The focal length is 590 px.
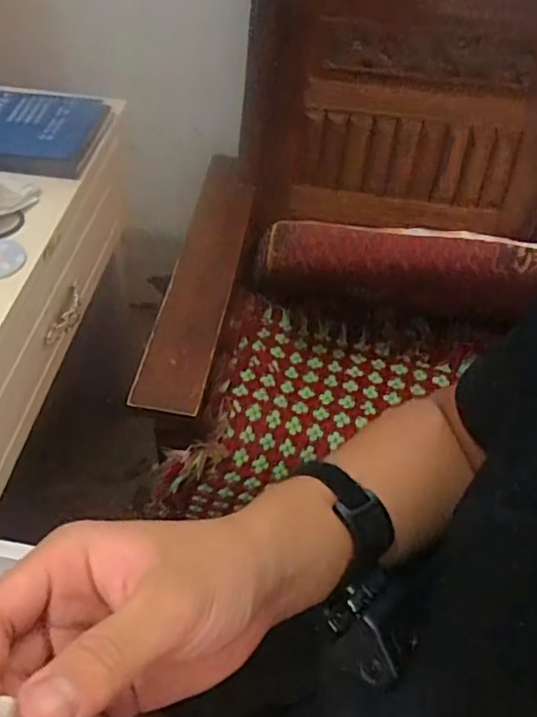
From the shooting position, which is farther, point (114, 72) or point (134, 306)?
point (134, 306)

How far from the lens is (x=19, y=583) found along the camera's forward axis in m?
0.206

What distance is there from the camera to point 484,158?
1143 mm

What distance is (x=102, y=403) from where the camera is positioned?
1324 mm

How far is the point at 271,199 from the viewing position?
1.112 metres

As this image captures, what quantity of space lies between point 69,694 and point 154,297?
129.2 cm

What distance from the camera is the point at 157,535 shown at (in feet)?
0.775

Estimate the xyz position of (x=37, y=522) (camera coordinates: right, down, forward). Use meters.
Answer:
(-0.467, 0.332, 1.175)

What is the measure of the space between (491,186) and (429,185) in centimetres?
14.2

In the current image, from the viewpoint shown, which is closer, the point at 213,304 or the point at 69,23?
the point at 213,304

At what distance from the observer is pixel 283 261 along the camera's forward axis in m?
0.737

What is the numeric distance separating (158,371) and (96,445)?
1.726 feet

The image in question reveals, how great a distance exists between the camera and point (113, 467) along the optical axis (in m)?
1.277

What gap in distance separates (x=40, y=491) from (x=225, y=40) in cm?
97.8

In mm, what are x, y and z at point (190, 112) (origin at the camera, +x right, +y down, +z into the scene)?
(-183, -570, 1352)

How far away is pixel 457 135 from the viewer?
3.543 feet

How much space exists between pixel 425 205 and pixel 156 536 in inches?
41.39

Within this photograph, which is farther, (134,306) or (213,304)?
(134,306)

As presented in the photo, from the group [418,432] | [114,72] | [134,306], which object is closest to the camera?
[418,432]

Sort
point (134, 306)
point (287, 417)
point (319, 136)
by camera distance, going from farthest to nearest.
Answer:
point (134, 306)
point (319, 136)
point (287, 417)

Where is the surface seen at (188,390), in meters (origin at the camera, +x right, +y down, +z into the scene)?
(-0.112, 0.045, 0.812)

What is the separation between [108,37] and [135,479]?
2.938ft

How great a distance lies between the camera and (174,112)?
1.358 meters
